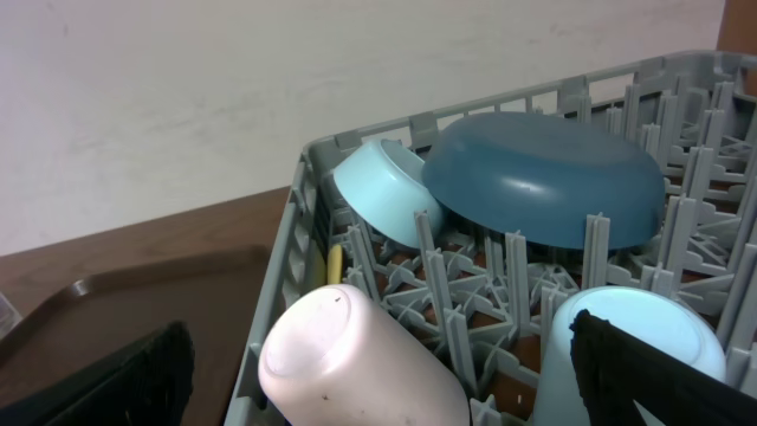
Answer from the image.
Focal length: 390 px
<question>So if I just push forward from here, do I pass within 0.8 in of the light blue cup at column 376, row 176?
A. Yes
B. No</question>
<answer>B</answer>
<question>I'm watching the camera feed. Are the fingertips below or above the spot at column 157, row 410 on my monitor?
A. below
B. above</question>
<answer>B</answer>
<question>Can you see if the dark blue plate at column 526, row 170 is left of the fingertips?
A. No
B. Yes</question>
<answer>A</answer>
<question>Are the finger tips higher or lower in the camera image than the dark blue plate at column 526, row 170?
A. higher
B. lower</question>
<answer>B</answer>
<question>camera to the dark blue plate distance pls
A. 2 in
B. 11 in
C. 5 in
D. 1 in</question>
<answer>B</answer>
